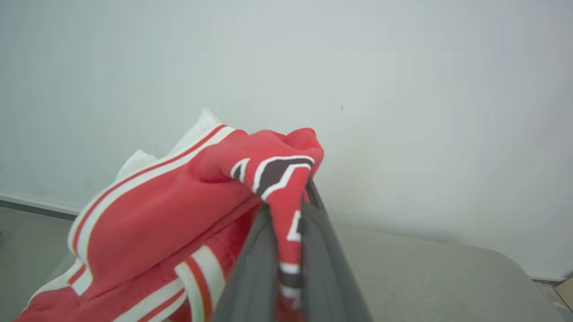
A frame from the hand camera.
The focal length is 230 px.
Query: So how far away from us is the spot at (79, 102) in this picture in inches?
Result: 18.5
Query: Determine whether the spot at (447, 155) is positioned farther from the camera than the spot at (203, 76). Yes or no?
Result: Yes
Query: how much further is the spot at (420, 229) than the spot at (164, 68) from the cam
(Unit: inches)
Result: 11.6
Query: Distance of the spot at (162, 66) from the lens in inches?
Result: 17.5
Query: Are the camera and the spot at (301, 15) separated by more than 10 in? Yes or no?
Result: Yes
